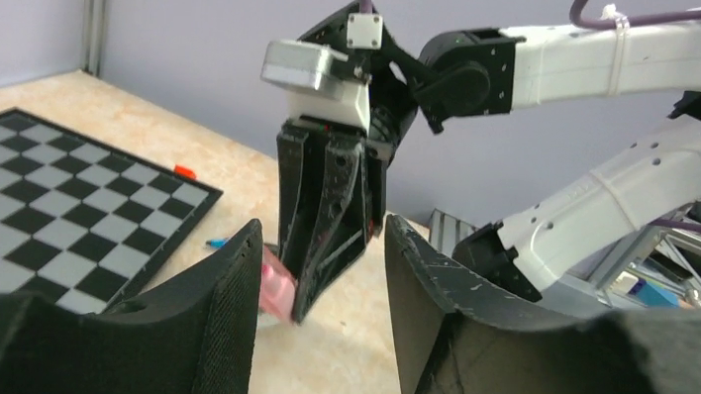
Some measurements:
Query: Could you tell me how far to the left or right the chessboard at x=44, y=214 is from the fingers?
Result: 29.7 cm to the left
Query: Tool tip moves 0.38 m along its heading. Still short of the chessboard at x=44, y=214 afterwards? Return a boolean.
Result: False
